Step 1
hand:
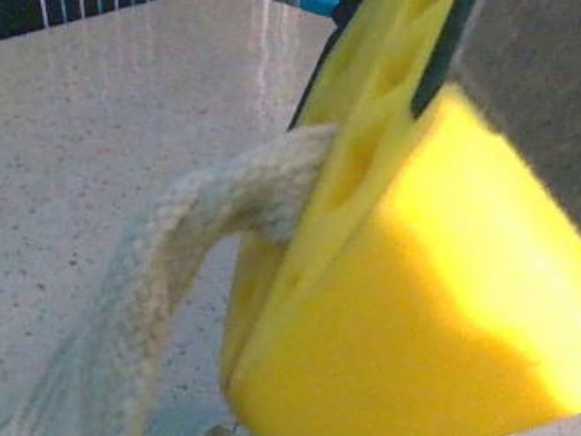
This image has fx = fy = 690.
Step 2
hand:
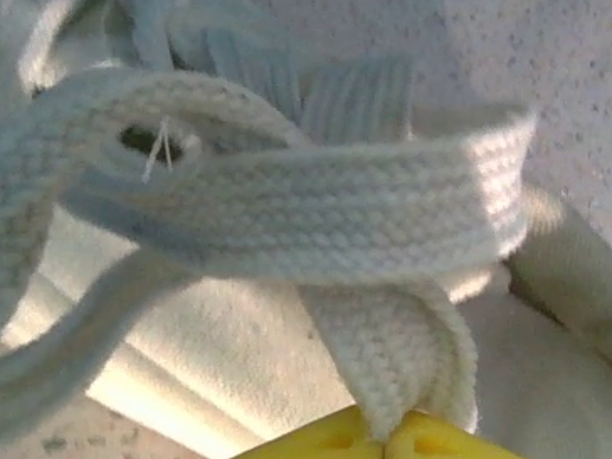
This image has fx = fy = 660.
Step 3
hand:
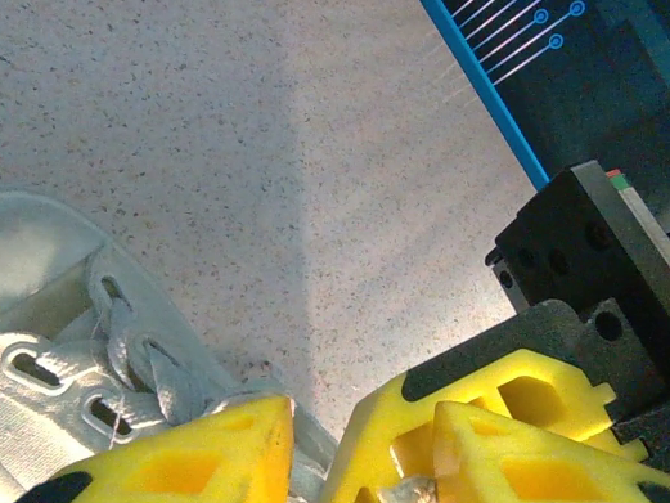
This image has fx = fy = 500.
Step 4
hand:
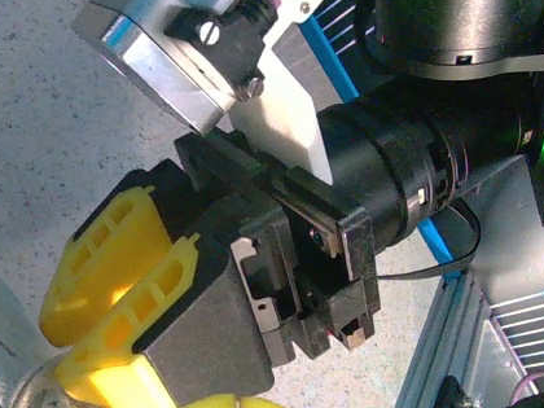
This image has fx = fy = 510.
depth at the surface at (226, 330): 14.7 centimeters
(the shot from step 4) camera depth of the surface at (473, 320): 70.0 centimeters
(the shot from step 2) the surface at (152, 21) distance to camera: 13.5 centimeters
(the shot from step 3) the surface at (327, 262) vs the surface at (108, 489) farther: the surface at (327, 262)
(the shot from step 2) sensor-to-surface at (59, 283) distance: 13.5 centimeters
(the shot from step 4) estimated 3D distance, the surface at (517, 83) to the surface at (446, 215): 55.7 centimeters
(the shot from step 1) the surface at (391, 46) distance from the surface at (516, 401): 4.1 centimeters
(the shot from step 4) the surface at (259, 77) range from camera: 14.0 centimeters
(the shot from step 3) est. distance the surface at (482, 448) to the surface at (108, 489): 4.9 centimeters
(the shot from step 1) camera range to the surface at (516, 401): 6.3 centimeters
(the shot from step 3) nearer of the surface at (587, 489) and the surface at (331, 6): the surface at (587, 489)
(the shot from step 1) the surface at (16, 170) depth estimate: 38.4 centimeters
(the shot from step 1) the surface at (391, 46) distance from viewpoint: 8.0 centimeters
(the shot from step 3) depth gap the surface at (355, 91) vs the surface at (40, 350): 27.5 centimeters
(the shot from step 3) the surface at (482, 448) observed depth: 7.0 centimeters
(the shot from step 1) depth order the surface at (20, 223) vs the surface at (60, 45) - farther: the surface at (60, 45)
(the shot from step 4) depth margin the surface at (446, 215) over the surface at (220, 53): 60.4 centimeters
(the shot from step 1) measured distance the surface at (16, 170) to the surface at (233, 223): 33.7 centimeters
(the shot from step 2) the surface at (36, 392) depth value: 8.3 centimeters
